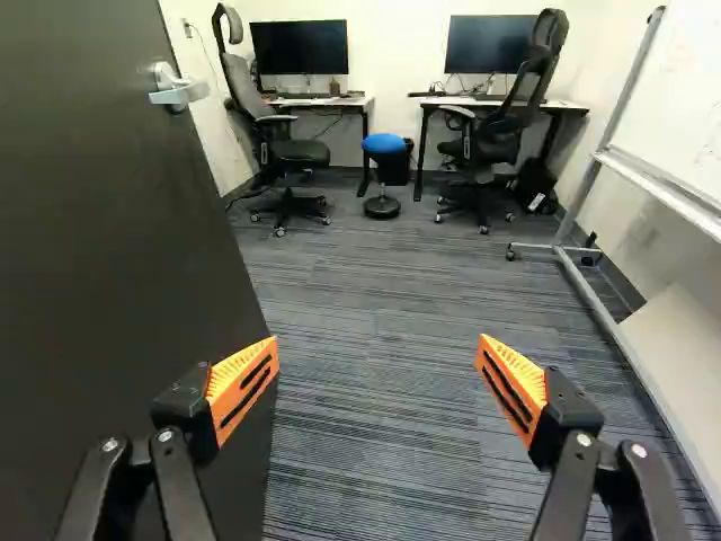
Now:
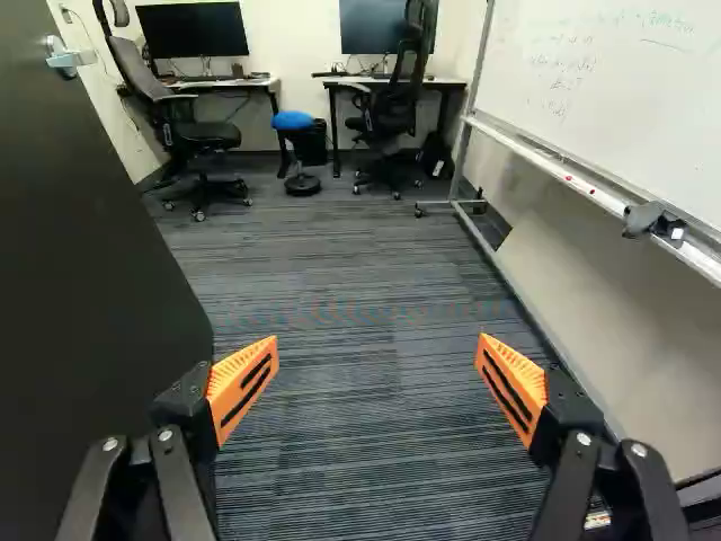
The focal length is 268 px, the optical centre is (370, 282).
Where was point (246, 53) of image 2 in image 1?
[345, 71]
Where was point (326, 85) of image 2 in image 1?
[423, 106]
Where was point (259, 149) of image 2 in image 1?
[344, 165]
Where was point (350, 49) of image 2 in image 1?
[454, 68]
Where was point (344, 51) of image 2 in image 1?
[446, 70]
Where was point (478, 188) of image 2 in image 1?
[590, 233]
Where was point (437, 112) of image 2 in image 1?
[543, 137]
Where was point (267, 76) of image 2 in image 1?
[362, 94]
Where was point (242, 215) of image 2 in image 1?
[319, 235]
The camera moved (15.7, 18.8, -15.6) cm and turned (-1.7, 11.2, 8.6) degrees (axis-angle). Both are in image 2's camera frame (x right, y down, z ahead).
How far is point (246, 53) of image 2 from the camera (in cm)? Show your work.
Match in image 1: (345, 71)
Lens distortion: small
Without the rotation = (345, 71) rotated by (1.7, -11.2, -8.6) degrees = (254, 57)
Parallax in x = 254 − 246 = 8 px, too small to triangulate
Depth ≈ 225.8 cm
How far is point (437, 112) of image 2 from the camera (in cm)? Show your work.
Match in image 1: (543, 137)
Lens distortion: small
Without the rotation = (543, 137) rotated by (1.7, -11.2, -8.6) degrees = (457, 121)
Parallax in x = 457 − 437 = 20 px
Pixels from centre = 457 − 370 = 87 px
Depth = (focal length × move right − pixels from centre × move ahead) ÷ parallax = (268 × 15.7 − 87 × (-15.6)) ÷ 20 = (4207.6 − (-1357.2)) ÷ 20 = 5564.8 ÷ 20 = 278.2 cm
